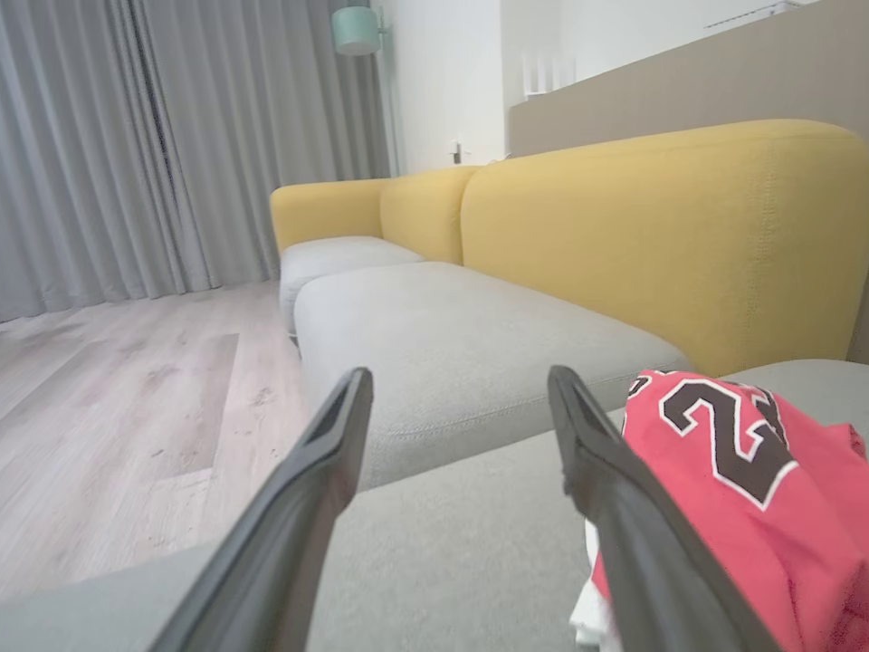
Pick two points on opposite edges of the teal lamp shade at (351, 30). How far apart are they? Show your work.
True span ~ 28.9 cm
Opposite edges: (332, 32), (380, 28)
Apparent span = sqrt((380 - 332)**2 + (32 - 28)**2) = 48 px
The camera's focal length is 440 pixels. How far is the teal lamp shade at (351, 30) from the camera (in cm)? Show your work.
Distance = focal length * true span / apparent span = 440 * 28.9 / 48 = 264.9 cm
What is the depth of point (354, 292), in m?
1.12
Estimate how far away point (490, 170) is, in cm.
142.4
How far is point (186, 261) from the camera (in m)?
3.07
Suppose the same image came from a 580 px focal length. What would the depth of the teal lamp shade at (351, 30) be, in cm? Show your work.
Distance = focal length * true span / apparent span = 580 * 28.9 / 48 = 349.2 cm
